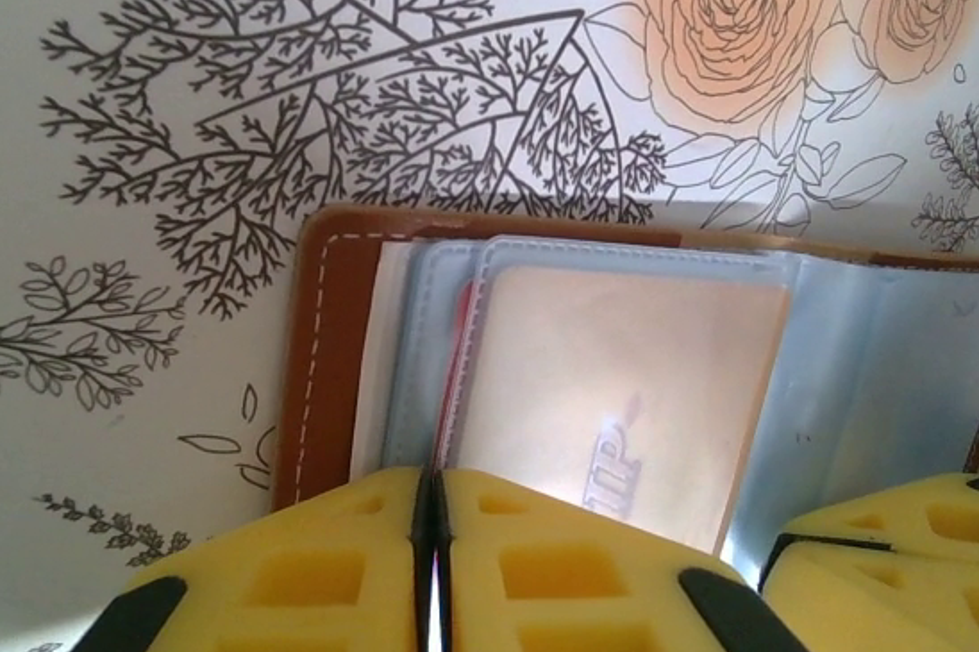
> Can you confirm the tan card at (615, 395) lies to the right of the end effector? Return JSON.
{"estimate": true}
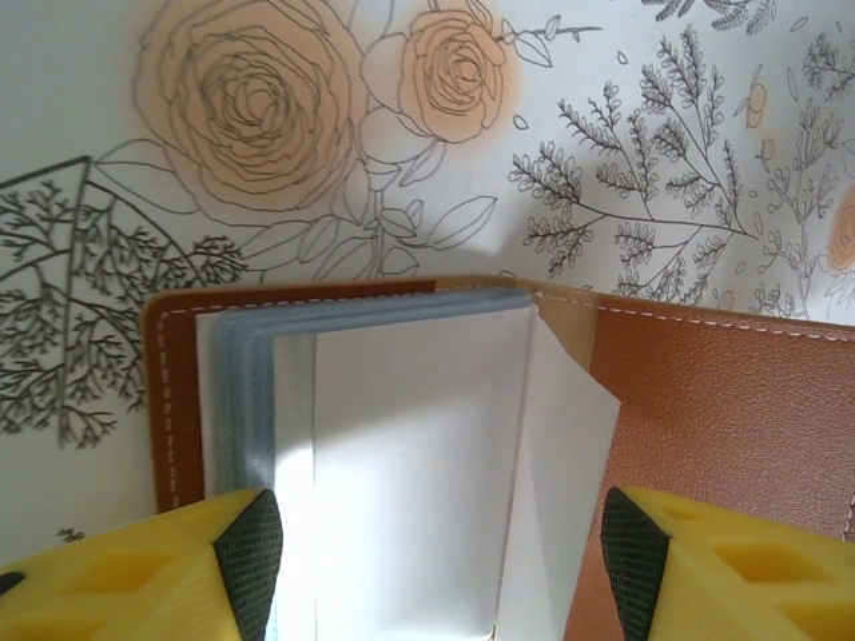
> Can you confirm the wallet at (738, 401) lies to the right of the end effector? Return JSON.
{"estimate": true}
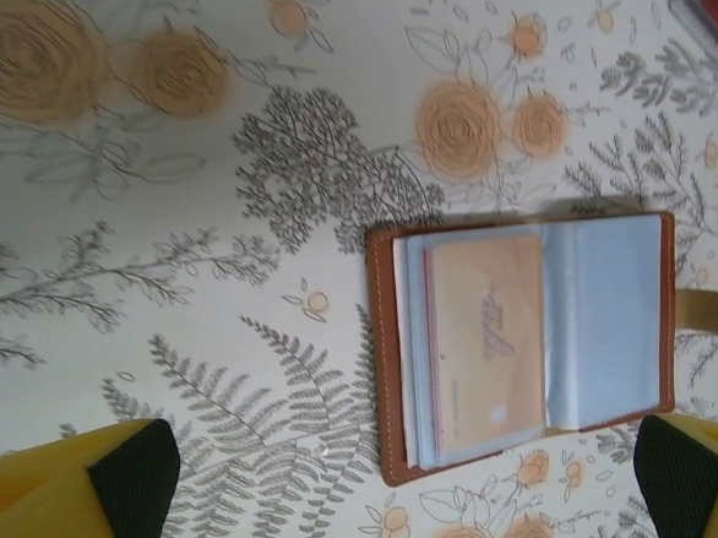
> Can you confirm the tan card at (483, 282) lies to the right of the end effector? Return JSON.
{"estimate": true}
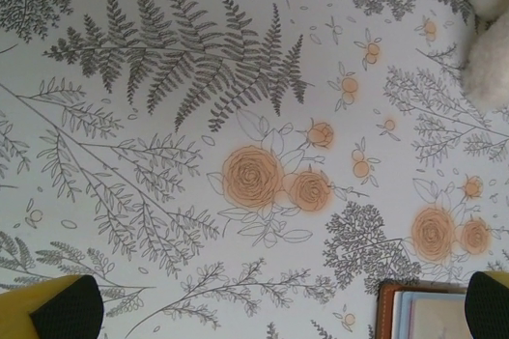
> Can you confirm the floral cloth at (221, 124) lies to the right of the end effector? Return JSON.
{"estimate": false}
